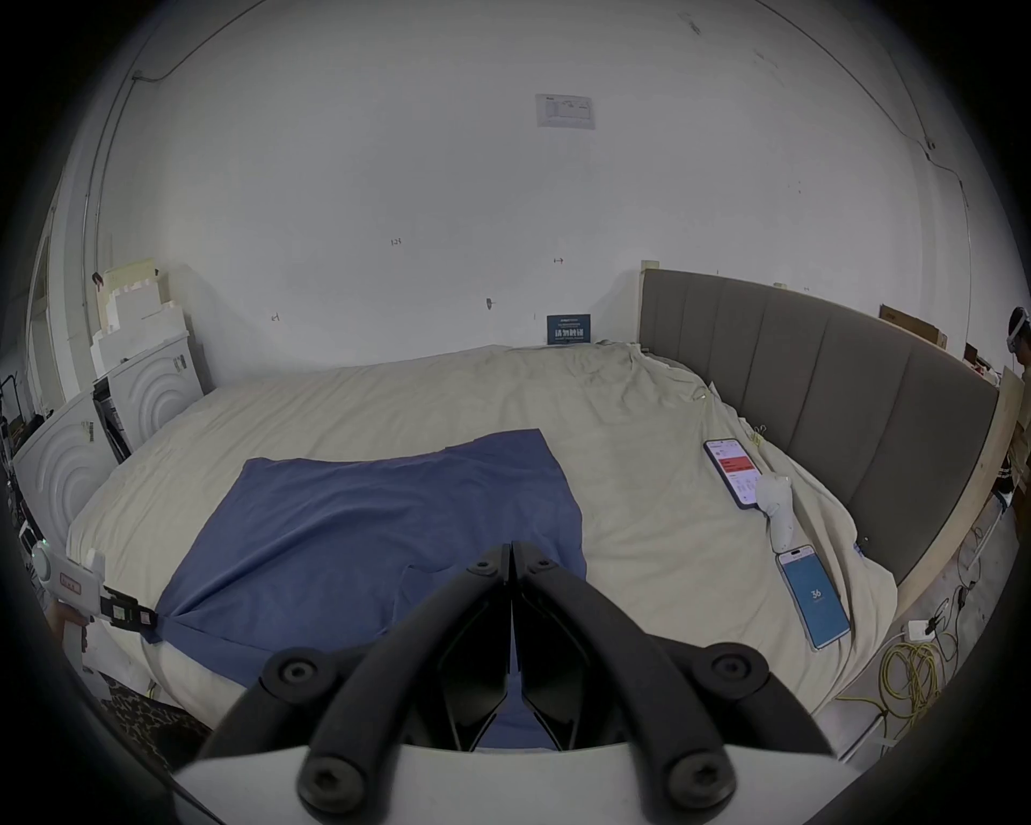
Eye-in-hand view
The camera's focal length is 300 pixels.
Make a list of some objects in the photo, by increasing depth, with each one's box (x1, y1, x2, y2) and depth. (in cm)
smartphone: [703, 439, 761, 509], 42.3 cm
dark blue sign: [547, 314, 591, 344], 118.4 cm

